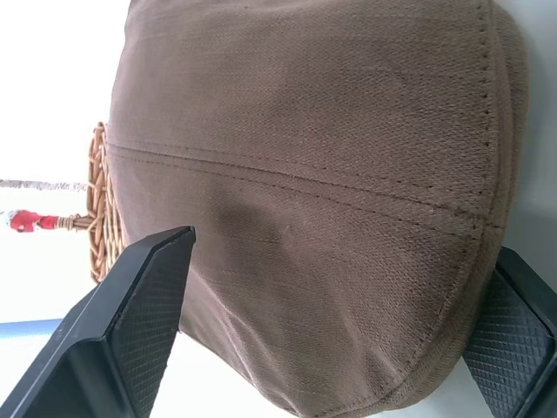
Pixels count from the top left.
[INFO] Distance (point 195,130, the cap near 305,131): 5 cm
[INFO] estimated depth of the cap near 305,131: 8 cm
[INFO] point 535,128 range from camera: 6 cm
[INFO] distance point 535,128 to point 364,123: 3 cm
